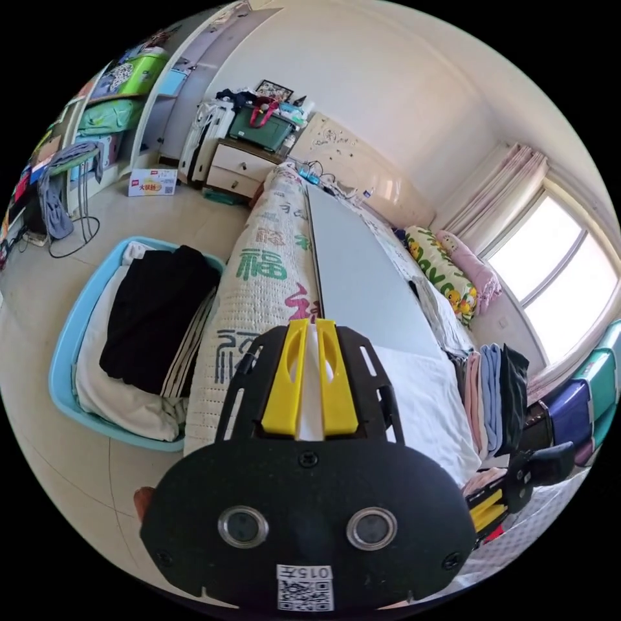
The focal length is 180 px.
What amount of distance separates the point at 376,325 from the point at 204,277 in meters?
0.462

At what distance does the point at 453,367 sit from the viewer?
0.467 m

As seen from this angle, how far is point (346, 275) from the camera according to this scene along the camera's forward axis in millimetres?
427

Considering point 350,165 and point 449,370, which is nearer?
point 449,370

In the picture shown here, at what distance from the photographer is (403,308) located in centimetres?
51.2

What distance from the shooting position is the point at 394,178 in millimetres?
1589

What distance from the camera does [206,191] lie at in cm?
112.7

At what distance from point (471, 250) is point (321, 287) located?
2.114m

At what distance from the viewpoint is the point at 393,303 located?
1.601 ft

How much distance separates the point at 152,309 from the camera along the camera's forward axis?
0.292m

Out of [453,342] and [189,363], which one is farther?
[453,342]

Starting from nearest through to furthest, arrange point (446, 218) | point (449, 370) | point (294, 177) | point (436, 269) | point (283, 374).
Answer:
point (283, 374) < point (449, 370) < point (294, 177) < point (436, 269) < point (446, 218)

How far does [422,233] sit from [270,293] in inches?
71.67

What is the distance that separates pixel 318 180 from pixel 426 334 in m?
1.319

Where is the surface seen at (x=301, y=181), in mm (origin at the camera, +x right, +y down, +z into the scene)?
(-79, -884, 999)

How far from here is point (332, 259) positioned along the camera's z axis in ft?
1.453

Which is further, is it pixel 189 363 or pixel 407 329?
pixel 407 329

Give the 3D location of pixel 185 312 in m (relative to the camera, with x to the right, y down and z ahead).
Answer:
(-0.309, -0.008, 0.375)

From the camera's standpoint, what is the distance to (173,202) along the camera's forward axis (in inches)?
36.87

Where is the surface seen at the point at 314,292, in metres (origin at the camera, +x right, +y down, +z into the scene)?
(0.002, -0.045, 0.340)

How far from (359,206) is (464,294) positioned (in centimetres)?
119.0

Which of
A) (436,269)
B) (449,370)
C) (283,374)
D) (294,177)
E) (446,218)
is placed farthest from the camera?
(446,218)

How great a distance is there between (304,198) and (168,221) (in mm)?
865
